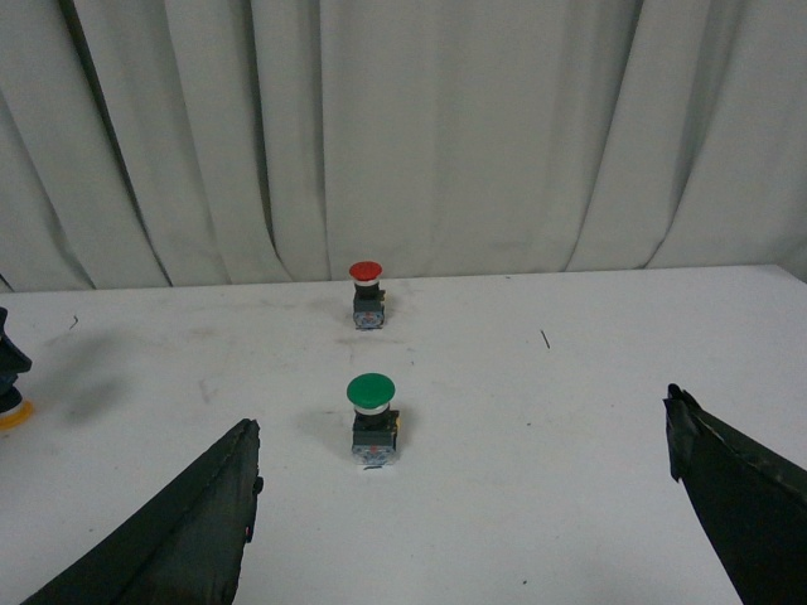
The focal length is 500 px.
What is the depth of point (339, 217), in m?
0.644
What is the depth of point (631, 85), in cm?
54.8
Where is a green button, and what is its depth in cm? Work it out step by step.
Pixel: (371, 391)
Opposite edges: (347, 391), (394, 391)
Apparent size = 394 - 347 = 47 px
Real size ≈ 3.6 cm
Distance from the camera = focal length · real size / apparent size = 500 · 3.6 / 47 = 38.3 cm
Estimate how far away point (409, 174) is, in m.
0.613
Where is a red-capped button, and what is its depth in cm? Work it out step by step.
Pixel: (362, 271)
Opposite edges: (349, 271), (381, 271)
Apparent size = 381 - 349 = 32 px
Real size ≈ 3.6 cm
Distance from the camera = focal length · real size / apparent size = 500 · 3.6 / 32 = 56.2 cm
